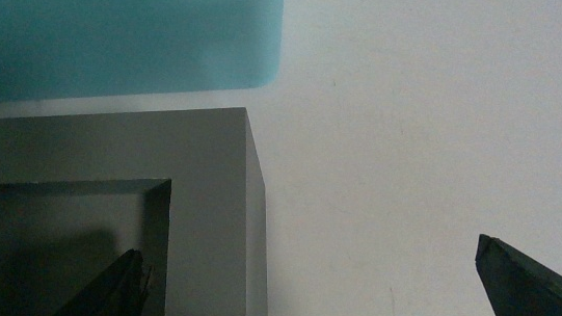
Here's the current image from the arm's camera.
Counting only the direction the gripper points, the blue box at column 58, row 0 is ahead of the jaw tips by 67 millimeters.
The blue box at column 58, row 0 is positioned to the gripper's left.
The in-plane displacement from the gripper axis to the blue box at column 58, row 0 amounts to 74 millimeters left and 48 millimeters up.
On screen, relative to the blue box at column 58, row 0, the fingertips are lower.
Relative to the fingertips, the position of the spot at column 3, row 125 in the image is higher.
